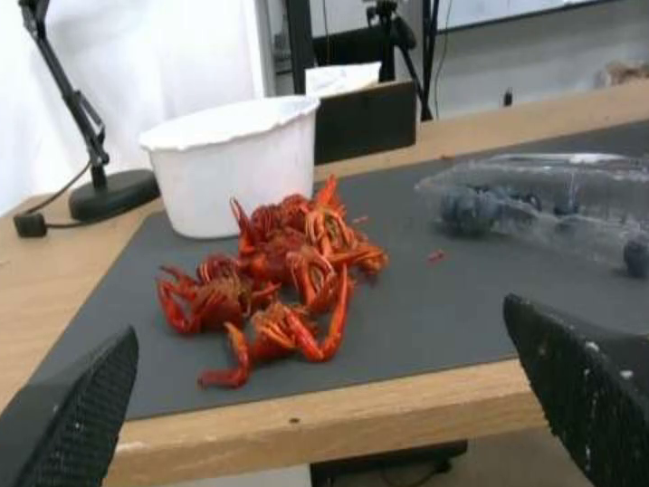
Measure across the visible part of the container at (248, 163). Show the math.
Physical size ≈ 18.5 cm
Edges: (160, 188), (313, 146)
Size in the image = √((313 - 160)² + (188 - 146)²) = 159 px
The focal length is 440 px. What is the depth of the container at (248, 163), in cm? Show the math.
Distance = focal length × physical size / size in the image = 440 × 18.5 / 159 = 51.2 cm
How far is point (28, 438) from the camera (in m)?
0.075
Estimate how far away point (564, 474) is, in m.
1.153
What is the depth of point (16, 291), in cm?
50.8
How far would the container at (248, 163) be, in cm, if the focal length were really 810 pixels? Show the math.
Distance = focal length × physical size / size in the image = 810 × 18.5 / 159 = 94.2 cm
